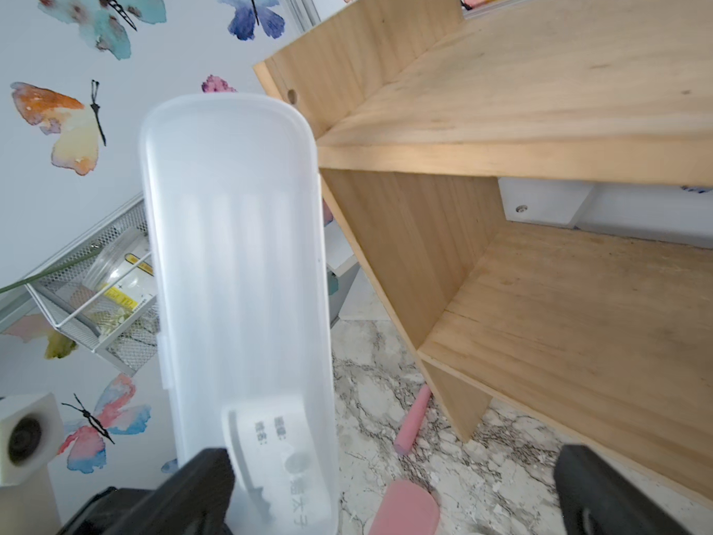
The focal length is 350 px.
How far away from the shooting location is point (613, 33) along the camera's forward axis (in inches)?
6.17

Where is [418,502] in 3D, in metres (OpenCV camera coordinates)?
(0.083, 0.289, 0.452)

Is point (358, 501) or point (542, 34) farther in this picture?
point (358, 501)

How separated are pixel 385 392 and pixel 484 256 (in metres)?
0.302

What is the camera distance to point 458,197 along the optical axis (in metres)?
0.355

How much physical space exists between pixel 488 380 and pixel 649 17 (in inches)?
9.82

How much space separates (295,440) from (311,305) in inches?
2.29

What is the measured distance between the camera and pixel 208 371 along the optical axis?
159 mm

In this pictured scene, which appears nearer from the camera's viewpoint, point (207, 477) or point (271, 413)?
point (207, 477)

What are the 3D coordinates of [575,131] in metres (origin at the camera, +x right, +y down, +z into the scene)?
(0.077, -0.045, 0.118)

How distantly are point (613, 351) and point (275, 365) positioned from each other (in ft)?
0.875

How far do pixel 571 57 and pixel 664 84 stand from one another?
5.6 cm

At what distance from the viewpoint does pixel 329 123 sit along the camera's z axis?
234 millimetres

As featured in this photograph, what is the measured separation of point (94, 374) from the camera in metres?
0.573

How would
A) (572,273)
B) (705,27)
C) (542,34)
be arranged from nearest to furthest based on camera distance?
(705,27) < (542,34) < (572,273)

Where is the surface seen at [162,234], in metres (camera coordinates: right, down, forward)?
(-0.079, -0.012, 0.150)

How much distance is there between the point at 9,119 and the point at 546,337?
0.671m

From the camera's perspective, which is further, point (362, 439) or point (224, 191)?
point (362, 439)

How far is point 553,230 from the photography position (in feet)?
1.248

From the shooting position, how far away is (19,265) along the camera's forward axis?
1.631ft

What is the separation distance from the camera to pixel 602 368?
0.261 meters

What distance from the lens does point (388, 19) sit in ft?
0.816

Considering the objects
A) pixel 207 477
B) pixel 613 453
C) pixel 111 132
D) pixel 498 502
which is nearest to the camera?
pixel 207 477
